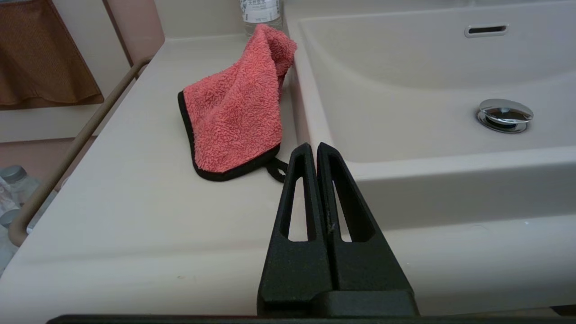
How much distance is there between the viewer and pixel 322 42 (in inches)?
17.80

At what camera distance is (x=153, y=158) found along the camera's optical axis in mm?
288

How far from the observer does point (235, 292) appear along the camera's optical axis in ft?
0.607

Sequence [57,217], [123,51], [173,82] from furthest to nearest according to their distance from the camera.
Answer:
1. [123,51]
2. [173,82]
3. [57,217]

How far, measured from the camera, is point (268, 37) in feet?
0.969

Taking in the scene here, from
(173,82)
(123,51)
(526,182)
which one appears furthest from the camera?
(123,51)

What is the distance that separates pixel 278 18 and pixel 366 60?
164 millimetres

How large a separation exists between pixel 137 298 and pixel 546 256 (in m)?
0.270

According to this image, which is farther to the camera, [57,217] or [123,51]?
[123,51]

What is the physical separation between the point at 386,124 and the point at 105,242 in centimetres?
34.8

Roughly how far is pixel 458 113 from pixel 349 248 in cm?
42.6

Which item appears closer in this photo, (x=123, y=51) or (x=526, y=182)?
(x=526, y=182)

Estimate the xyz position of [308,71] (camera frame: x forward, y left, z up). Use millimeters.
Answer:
(291, -20, 94)

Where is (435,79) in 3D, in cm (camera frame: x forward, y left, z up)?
(47.1, -23.8, 14.1)

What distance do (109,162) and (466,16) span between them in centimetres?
51.7

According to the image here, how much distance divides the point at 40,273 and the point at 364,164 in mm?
229

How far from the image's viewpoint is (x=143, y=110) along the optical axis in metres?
0.358

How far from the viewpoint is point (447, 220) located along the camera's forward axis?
0.203 m

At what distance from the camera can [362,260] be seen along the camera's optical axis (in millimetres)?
78

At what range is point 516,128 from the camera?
390mm

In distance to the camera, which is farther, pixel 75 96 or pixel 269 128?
pixel 75 96

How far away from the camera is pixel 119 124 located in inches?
13.17

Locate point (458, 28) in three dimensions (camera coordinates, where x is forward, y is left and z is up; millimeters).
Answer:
(442, -259, 211)
